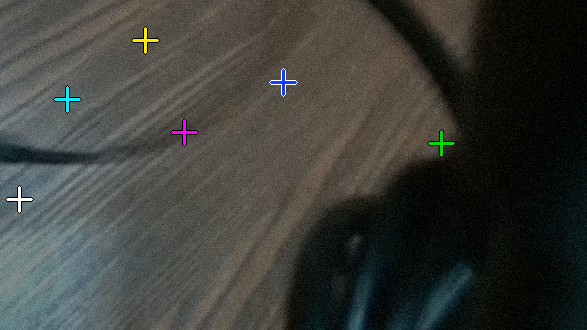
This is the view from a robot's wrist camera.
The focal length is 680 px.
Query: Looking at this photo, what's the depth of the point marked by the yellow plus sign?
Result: 0.351 m
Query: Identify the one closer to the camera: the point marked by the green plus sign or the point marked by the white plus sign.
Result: the point marked by the white plus sign
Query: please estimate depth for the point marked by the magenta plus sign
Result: 0.342 m
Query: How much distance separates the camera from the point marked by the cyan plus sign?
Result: 0.326 m
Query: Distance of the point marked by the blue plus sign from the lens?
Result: 0.373 m
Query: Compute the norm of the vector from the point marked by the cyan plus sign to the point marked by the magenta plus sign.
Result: 0.055 m
